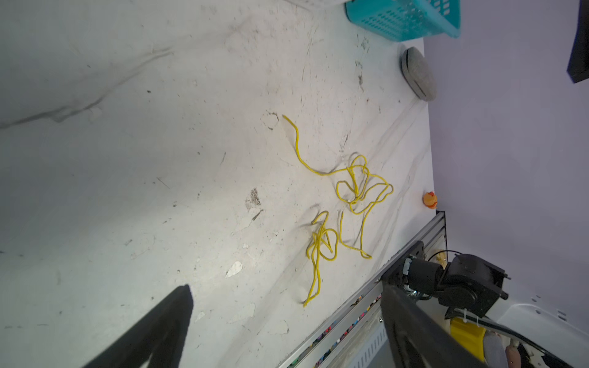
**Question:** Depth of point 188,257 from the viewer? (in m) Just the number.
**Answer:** 0.182

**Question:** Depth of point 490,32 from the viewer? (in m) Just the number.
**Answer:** 0.522

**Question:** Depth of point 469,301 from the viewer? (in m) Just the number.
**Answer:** 0.337

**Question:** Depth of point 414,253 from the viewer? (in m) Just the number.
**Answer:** 0.484

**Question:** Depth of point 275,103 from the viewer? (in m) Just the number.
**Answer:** 0.243

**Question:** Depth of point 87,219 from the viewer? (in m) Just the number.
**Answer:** 0.141

